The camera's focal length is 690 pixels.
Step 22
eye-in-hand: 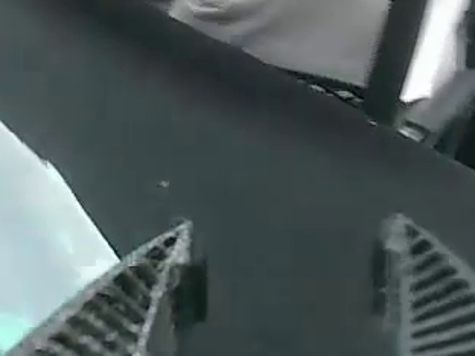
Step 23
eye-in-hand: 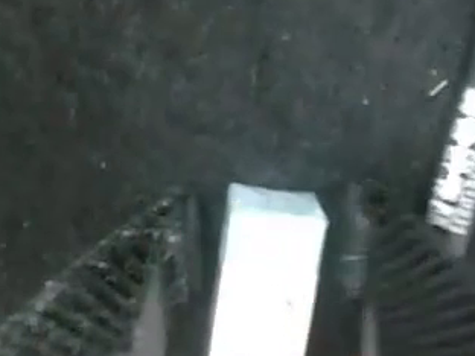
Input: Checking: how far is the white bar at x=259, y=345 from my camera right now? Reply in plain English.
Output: I'd estimate 5.0 inches.
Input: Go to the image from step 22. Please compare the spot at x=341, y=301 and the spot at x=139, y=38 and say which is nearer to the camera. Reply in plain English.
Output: The spot at x=341, y=301 is nearer.
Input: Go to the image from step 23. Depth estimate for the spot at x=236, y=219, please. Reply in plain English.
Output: Close to 4.7 inches.
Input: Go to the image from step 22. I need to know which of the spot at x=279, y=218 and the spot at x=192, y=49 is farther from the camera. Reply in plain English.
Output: Farther: the spot at x=192, y=49
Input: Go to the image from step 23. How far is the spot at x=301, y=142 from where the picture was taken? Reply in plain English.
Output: The depth is 5.0 inches.
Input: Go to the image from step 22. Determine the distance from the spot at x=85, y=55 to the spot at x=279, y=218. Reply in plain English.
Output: ~7.6 inches
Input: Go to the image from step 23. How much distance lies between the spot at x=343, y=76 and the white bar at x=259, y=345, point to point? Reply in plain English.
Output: It's about 2.0 inches.
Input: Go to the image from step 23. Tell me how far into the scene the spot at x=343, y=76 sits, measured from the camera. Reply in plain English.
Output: Close to 4.8 inches.
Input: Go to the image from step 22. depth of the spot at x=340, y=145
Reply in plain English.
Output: It's about 18.8 inches away.
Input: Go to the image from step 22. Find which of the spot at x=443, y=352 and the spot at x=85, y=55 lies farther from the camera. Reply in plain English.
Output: The spot at x=85, y=55 is the more distant one.
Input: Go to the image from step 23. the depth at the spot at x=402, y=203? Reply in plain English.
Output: Roughly 5.1 inches from the viewpoint.
